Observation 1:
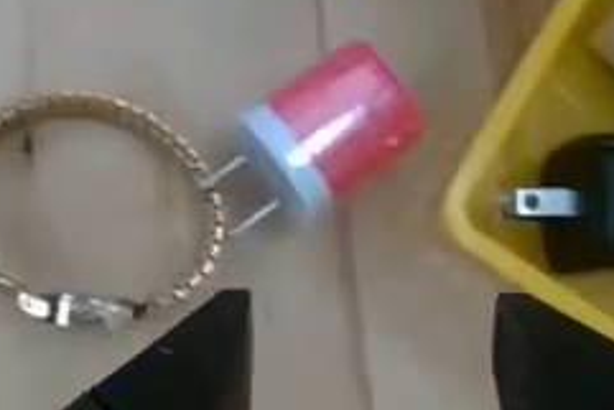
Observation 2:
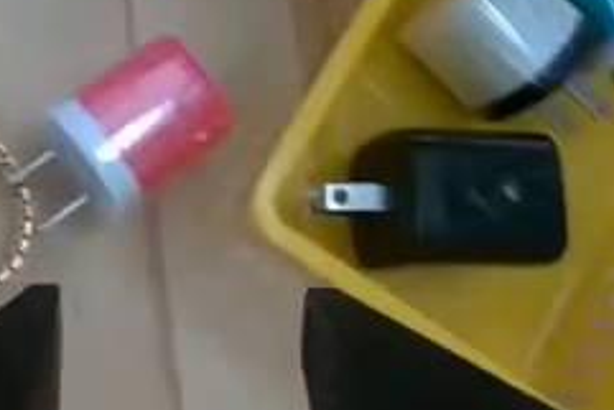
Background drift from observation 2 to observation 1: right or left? Right
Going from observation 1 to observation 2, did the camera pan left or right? Right
